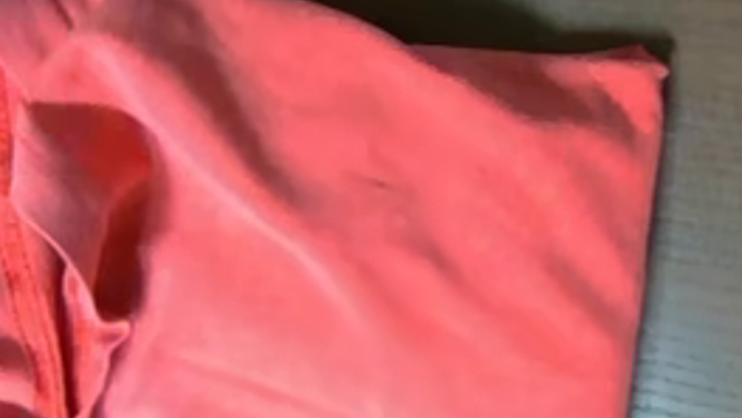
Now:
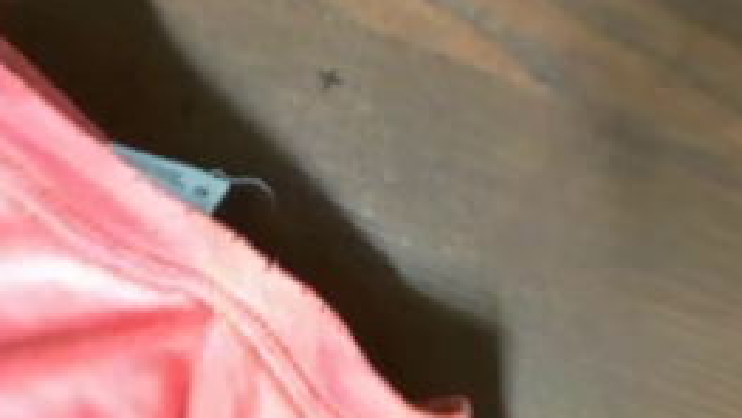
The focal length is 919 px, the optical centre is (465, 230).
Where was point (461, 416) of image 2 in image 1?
moved
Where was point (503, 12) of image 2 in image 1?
out of view
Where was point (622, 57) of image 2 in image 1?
out of view
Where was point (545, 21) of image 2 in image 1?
out of view
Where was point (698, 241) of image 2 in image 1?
out of view
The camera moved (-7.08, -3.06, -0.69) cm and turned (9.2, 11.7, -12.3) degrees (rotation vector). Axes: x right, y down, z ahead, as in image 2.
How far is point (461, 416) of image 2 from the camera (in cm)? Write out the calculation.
Match in image 1: it moved, so can't triangulate
Depth ≈ 21.8 cm
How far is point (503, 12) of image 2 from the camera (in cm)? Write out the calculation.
Match in image 1: out of view, so can't triangulate
Depth ≈ 24.4 cm
